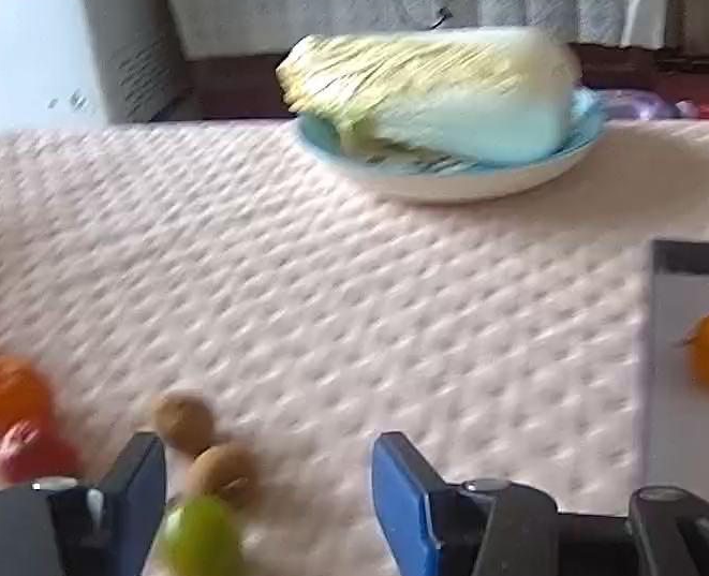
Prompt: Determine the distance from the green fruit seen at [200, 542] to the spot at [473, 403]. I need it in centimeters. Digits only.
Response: 12.7

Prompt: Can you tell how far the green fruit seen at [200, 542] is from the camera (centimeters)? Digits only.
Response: 23.4

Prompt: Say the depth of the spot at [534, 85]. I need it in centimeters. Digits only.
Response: 44.9

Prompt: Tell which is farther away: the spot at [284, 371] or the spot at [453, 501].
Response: spot at [284, 371]

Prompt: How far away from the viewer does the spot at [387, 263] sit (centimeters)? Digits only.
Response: 41.5

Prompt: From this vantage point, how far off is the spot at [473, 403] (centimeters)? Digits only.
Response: 31.2

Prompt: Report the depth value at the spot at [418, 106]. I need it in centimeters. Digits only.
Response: 47.7

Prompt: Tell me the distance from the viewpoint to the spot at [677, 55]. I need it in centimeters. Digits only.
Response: 197.2

